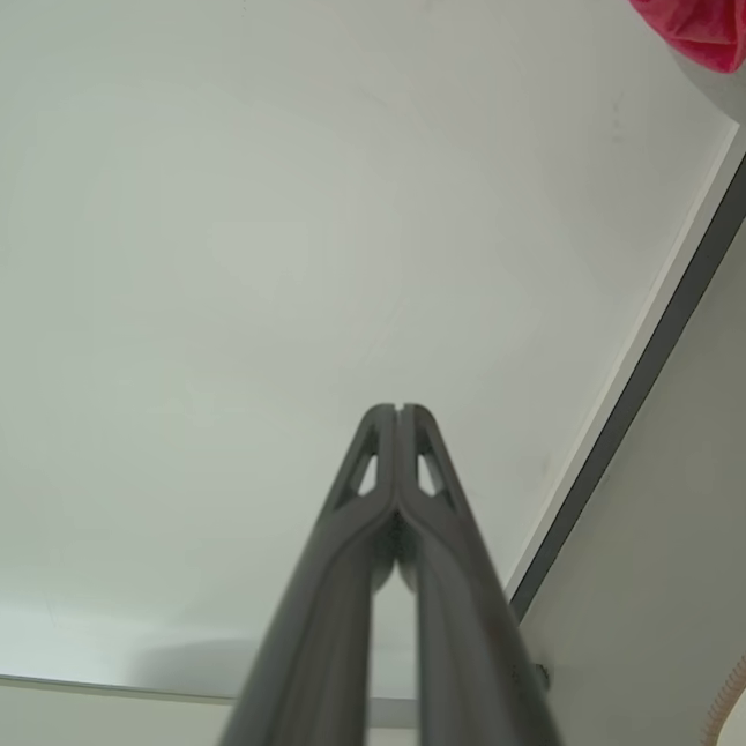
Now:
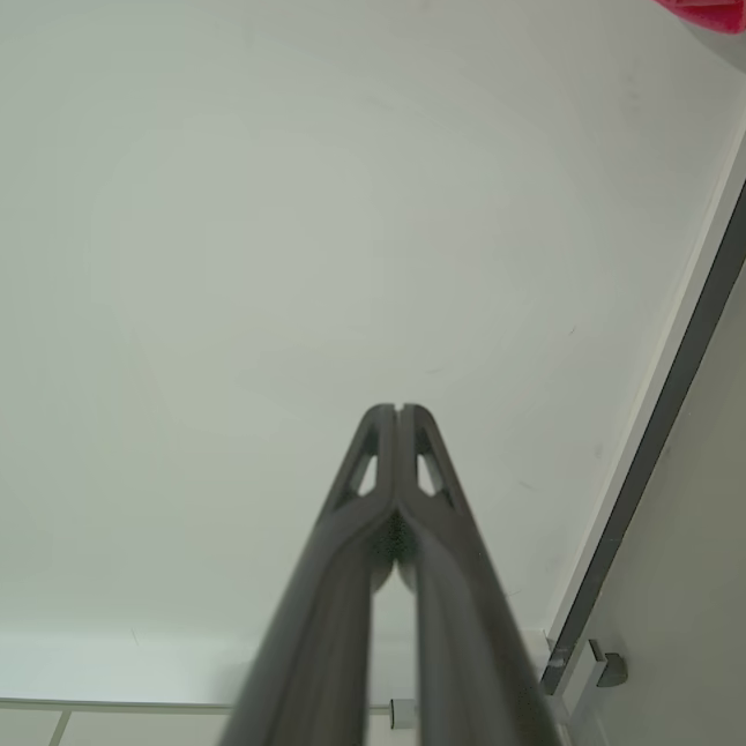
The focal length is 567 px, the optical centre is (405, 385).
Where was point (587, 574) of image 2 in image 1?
[521, 584]
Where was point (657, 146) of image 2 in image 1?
[634, 175]
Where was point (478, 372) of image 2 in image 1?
[438, 375]
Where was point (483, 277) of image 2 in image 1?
[453, 282]
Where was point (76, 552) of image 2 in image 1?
[2, 518]
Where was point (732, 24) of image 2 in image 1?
[724, 64]
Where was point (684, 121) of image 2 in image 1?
[661, 155]
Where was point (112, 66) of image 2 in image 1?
[99, 18]
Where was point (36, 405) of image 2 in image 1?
out of view
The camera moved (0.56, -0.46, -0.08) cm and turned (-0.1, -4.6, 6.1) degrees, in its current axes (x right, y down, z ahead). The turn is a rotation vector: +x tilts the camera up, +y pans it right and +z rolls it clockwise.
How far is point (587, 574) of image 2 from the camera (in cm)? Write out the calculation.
Same point in image 1: (521, 584)
Lens distortion: small
Corrected for the turn = (521, 584) rotated by (0.1, 4.6, -6.1) degrees = (590, 571)
Shift in x = 590 − 587 = 3 px, too small to triangulate
Estimated depth ≈ 100.7 cm
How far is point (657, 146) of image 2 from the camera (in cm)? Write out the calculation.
Same point in image 1: (634, 175)
Lens distortion: small
Corrected for the turn = (634, 175) rotated by (0.1, 4.6, -6.1) degrees = (664, 140)
Shift in x = 664 − 657 = 7 px, too small to triangulate
Estimated depth ≈ 63.5 cm
